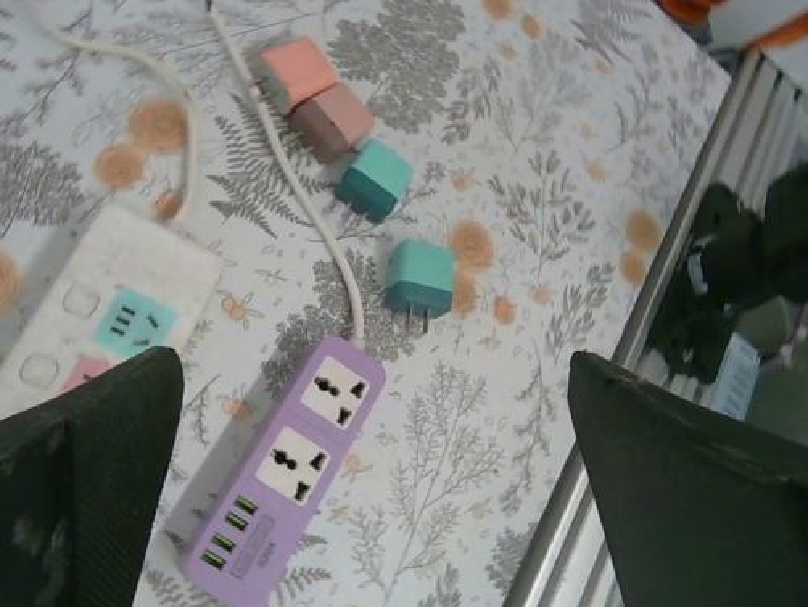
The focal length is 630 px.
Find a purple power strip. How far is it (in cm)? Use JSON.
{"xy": [261, 514], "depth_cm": 34.5}
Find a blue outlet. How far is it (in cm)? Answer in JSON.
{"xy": [136, 322], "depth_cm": 34.8}
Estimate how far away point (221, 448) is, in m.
0.377
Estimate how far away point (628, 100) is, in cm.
59.7
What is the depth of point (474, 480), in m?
0.431
